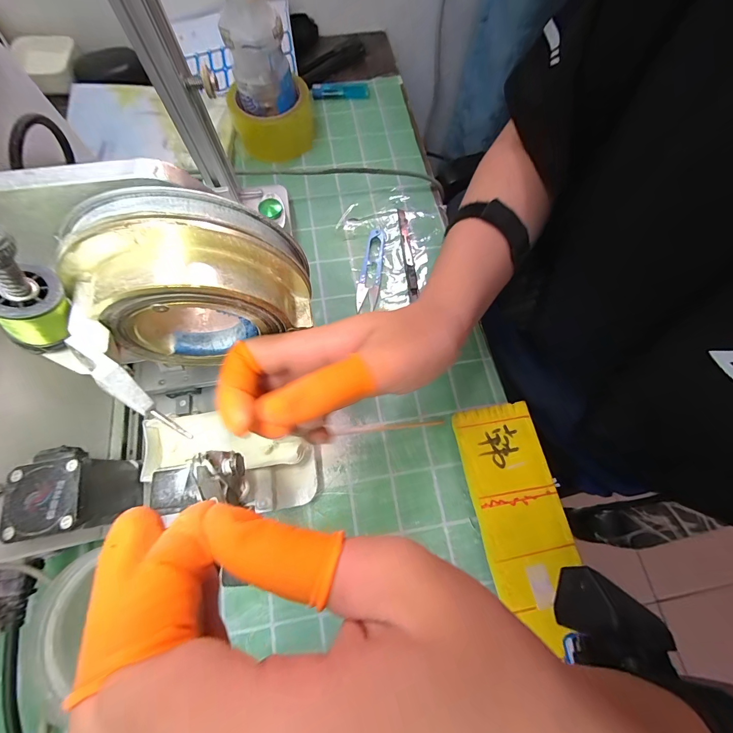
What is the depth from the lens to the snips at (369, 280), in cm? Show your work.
Opposite edges: (375, 228), (364, 311)
Actual size across the view ~ 9.4 cm
Size in pixels = sqrt((375 - 364)**2 + (311 - 228)**2) = 84 px
Focal length ~ 320 px
Distance = focal length * actual size / size in pixels = 320 * 9.4 / 84 = 35.8 cm
